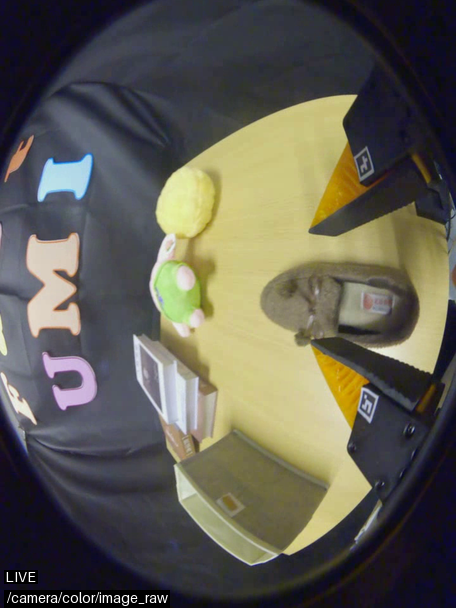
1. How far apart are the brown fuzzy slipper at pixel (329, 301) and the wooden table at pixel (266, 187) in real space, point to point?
23.9cm
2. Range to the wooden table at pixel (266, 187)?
31.6cm
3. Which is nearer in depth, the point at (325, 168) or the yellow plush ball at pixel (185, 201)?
the point at (325, 168)
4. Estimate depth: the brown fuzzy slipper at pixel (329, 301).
19.7cm
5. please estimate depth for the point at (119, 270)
66.6cm
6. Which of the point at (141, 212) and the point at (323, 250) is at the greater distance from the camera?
the point at (141, 212)
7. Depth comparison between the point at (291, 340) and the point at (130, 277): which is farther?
the point at (130, 277)
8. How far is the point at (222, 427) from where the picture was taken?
44.6cm
